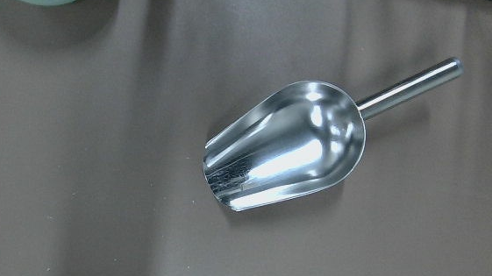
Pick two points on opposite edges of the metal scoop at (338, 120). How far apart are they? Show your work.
Physical size: about 24.2 cm
Endpoints: (209, 185), (460, 60)
Apparent size = sqrt((460 - 209)^2 + (185 - 60)^2) = 280 px
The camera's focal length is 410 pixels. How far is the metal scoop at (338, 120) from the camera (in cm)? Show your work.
Depth = focal length * physical size / apparent size = 410 * 24.2 / 280 = 35.4 cm
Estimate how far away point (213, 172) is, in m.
0.383
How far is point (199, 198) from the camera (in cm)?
39.4
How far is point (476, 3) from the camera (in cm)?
40.5
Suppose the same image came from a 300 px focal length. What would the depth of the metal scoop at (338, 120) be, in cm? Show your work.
Depth = focal length * physical size / apparent size = 300 * 24.2 / 280 = 25.9 cm
